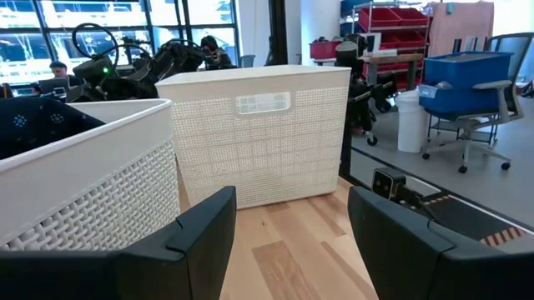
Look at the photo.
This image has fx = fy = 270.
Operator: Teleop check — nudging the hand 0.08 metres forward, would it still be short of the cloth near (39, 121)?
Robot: yes
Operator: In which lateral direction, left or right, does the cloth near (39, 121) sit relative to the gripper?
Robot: left
